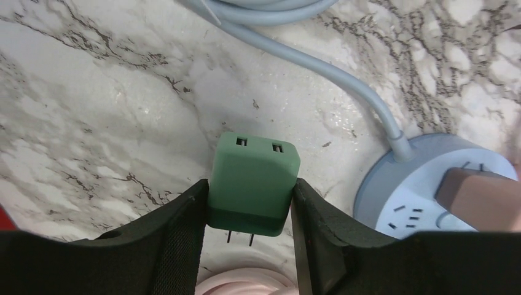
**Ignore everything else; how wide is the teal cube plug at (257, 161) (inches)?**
1.5 in

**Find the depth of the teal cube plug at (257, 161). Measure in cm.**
12.0 cm

